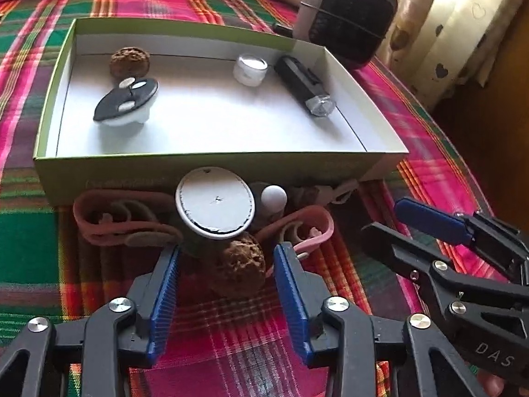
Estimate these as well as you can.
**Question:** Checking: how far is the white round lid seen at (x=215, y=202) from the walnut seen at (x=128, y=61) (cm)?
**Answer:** 12.3

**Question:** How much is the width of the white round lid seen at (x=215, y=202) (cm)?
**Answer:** 3.4

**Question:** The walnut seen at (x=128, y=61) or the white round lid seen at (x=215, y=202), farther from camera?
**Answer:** walnut

